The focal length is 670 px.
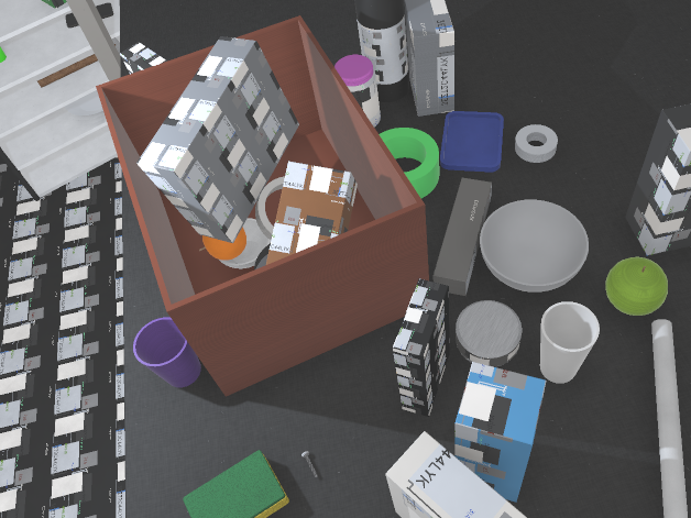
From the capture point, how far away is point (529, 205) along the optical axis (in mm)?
942

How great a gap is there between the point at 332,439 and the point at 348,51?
2.453 feet

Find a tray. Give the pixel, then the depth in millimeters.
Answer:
[472,141], 1089 millimeters

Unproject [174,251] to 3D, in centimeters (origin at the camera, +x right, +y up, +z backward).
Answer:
(-23.9, 1.1, -96.2)

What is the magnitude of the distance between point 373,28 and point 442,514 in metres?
0.735

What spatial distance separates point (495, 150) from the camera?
3.517 ft

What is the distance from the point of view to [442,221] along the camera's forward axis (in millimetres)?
1008

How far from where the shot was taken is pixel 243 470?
0.801 m

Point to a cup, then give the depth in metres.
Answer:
[566, 333], 0.825 metres

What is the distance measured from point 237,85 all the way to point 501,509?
576mm

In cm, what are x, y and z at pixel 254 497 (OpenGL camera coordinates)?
(-10.4, -27.4, -78.1)

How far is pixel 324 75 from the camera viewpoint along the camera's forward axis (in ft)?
3.134

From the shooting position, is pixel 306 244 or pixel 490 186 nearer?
pixel 306 244

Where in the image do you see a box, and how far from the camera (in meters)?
(221,140), 0.845 meters

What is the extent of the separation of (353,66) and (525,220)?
364 millimetres

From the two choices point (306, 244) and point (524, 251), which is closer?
point (306, 244)

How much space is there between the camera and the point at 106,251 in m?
2.294

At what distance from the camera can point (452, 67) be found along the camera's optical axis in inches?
41.82

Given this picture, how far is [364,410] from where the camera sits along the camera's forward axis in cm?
85.3
